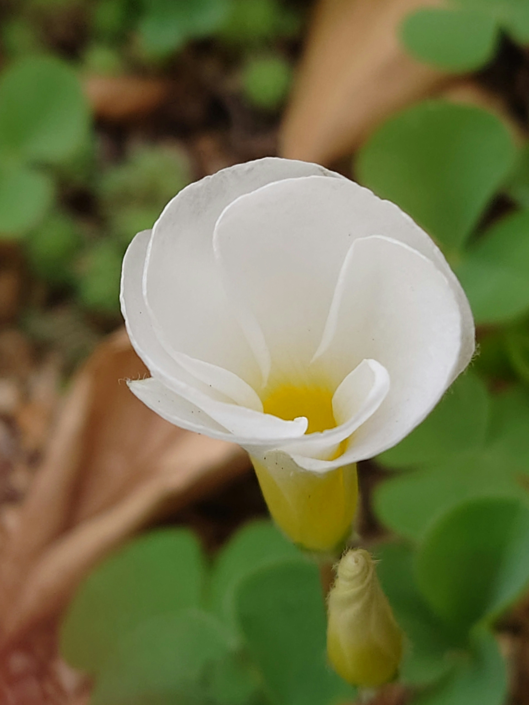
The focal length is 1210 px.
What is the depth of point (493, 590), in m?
0.14
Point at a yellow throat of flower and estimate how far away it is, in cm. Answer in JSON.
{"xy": [303, 488], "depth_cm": 11.0}
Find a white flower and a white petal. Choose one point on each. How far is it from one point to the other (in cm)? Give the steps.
White flower: pixel (293, 322), depth: about 11.1 cm
White petal: pixel (305, 261), depth: about 10.7 cm
Offset across the image: about 0.5 cm
Depth offset = 11.1 - 10.7 = 0.4 cm
Straight-line distance = sqrt(offset across the image^2 + depth offset^2) = sqrt(0.5^2 + 0.4^2) = 0.6 cm
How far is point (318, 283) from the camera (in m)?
0.11
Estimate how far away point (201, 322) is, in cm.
10.8
